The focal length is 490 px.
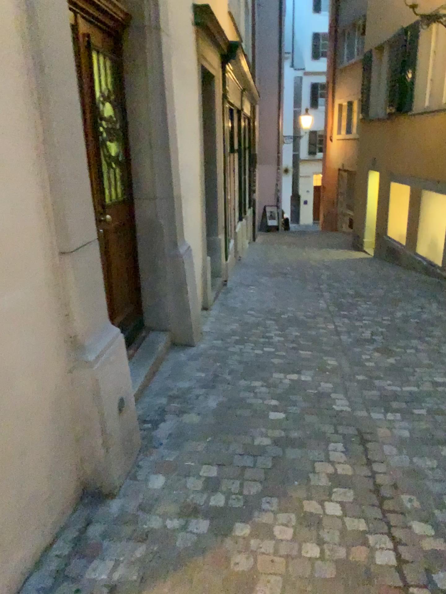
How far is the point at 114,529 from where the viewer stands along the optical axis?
76.9 inches

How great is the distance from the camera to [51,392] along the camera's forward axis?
187 centimetres

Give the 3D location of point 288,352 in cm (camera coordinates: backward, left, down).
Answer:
(-409, -55, 52)

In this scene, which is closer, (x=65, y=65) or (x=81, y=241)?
(x=65, y=65)

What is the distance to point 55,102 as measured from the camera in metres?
1.84

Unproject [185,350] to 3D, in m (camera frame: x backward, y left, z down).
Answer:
(-4.04, 0.30, 0.50)

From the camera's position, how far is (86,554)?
1814mm

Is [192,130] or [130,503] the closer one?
[130,503]

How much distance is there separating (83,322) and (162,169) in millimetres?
1970

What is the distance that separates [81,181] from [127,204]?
1716 mm

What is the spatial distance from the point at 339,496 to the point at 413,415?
3.39 feet

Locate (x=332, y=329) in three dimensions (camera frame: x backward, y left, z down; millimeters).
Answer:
(-4793, -1081, 383)

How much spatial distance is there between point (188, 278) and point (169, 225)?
0.52 metres

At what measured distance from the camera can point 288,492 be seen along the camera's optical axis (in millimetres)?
2213

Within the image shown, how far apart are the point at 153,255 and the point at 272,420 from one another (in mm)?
1669

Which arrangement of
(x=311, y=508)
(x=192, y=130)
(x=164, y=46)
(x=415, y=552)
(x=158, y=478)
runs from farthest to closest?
(x=192, y=130) > (x=164, y=46) > (x=158, y=478) > (x=311, y=508) > (x=415, y=552)

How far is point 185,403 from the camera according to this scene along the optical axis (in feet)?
10.1

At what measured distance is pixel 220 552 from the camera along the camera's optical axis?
6.01 ft

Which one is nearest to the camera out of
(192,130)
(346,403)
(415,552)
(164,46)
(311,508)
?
(415,552)

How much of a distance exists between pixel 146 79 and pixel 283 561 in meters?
3.15

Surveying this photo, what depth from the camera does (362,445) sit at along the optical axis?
262 cm

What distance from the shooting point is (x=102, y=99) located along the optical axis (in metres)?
3.40

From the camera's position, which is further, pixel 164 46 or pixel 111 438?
pixel 164 46
